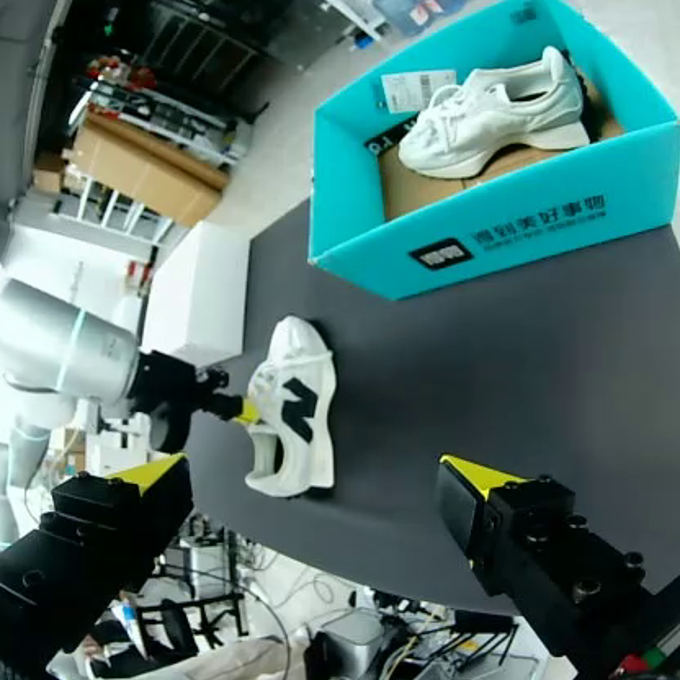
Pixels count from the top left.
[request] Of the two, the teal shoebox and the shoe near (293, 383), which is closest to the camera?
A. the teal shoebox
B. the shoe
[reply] A. the teal shoebox
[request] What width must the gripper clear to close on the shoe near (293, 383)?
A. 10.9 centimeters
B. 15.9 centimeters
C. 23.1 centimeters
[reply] A. 10.9 centimeters
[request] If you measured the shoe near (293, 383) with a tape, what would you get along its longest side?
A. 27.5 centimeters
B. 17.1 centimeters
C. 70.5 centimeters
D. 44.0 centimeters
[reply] A. 27.5 centimeters
